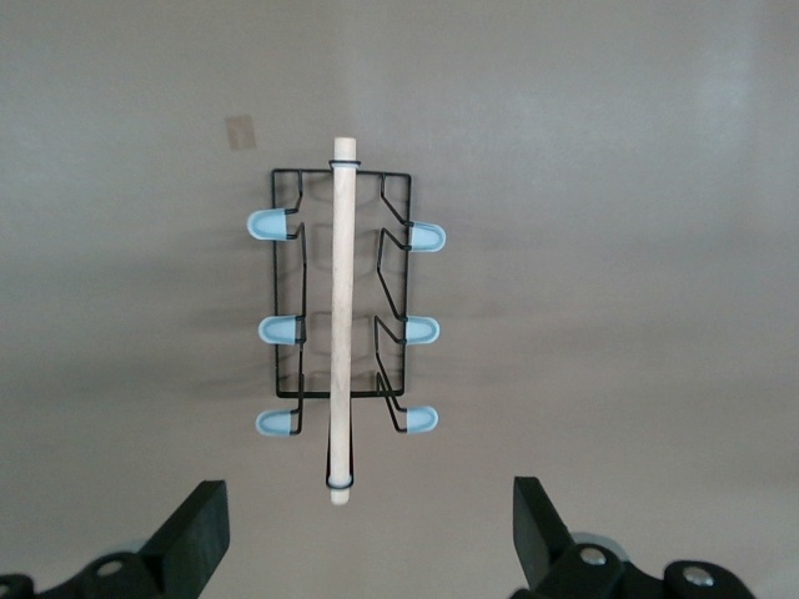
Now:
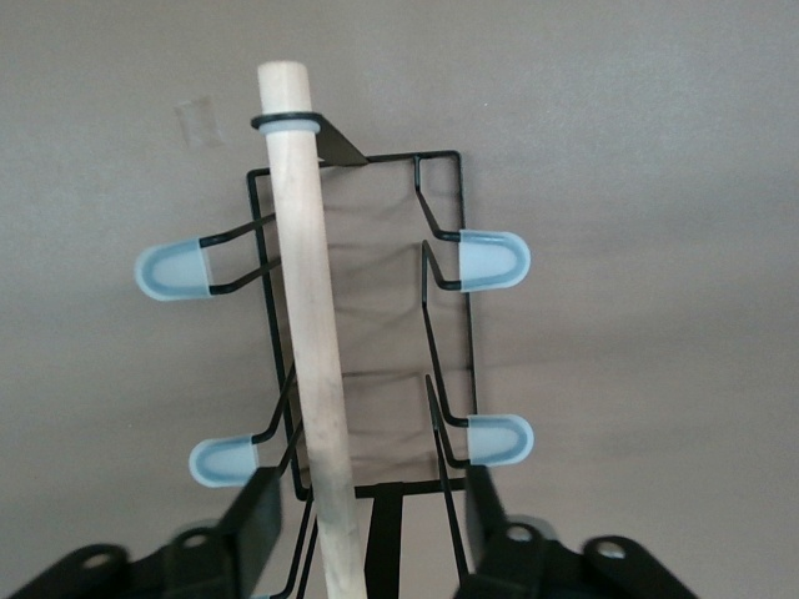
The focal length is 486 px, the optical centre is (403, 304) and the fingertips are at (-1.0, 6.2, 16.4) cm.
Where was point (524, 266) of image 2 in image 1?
[442, 240]
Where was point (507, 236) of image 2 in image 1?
[436, 227]
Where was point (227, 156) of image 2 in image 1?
[255, 156]
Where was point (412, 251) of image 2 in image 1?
[373, 234]
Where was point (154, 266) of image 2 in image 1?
[256, 221]
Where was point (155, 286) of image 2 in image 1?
[257, 232]
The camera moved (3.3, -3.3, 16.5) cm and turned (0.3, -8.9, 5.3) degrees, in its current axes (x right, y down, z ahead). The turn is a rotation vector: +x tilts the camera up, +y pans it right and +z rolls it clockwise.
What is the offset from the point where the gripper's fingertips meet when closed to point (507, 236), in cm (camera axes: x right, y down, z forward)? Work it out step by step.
Same point in image 1: (436, 227)
Lens distortion: small, but the point shifts too little to triangulate reliably
Depth ≈ 16.0 cm
Right of the camera = (x - centre x) * depth / focal length = (507 - 403) * 16.0 / 486 = 3.4 cm
Down from the camera = (y - centre y) * depth / focal length = (236 - 304) * 16.0 / 486 = -2.2 cm
From the fingertips = (right, down, depth) - fingertips = (3.4, -2.2, 16.0) - (-1.0, 6.2, 16.4) = (4.4, -8.4, -0.4) cm
Between the fingers? no
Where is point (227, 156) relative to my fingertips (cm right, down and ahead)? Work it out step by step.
Same point in image 1: (255, 156)
Lens distortion: small
Without the rotation = (255, 156) rotated by (-0.3, 8.9, -5.3) degrees = (322, 174)
Parallax in x = 322 - 227 = 95 px
Pixels from centre = 322 - 403 = -81 px
Depth = (focal length * move right - pixels from centre * move ahead) / parallax = (486 * 3.3 - (-81) * 16.5) / 95 = (1603.8 - (-1336.5)) / 95 = 2940.3 / 95 = 31.0 cm
Right of the camera = (x - centre x) * depth / focal length = (227 - 403) * 31.0 / 486 = -11.2 cm
Down from the camera = (y - centre y) * depth / focal length = (156 - 304) * 31.0 / 486 = -9.4 cm
From the fingertips = (right, down, depth) - fingertips = (-11.2, -9.4, 31.0) - (-1.0, 6.2, 16.4) = (-10.2, -15.6, 14.6) cm
Between the fingers? no
